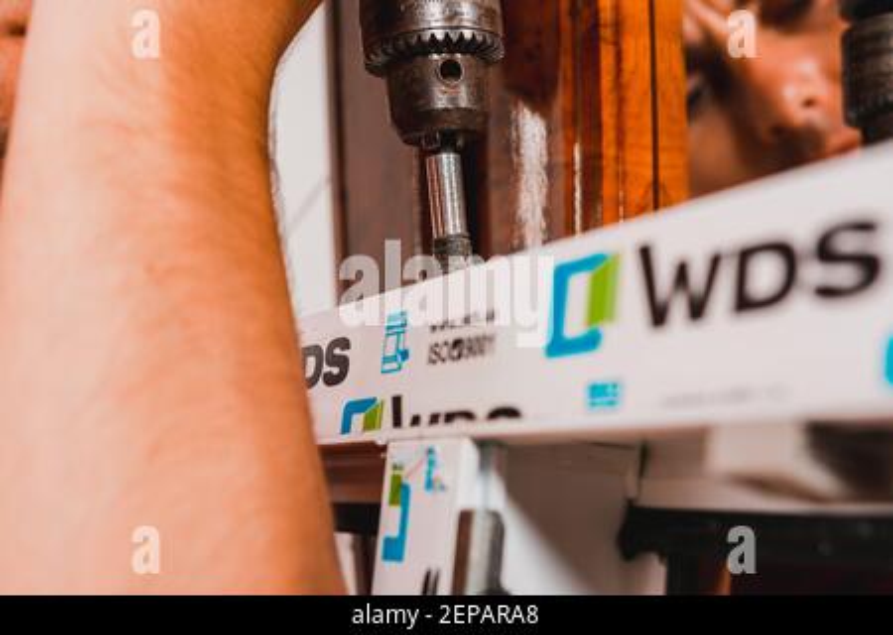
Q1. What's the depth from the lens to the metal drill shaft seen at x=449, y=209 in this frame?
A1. 18.1 in

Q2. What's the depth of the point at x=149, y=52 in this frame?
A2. 14.2 in

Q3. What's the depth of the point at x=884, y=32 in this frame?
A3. 17.5 in

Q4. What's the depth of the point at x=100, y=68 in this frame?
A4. 14.1 in

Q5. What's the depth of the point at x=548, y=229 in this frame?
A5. 23.5 in

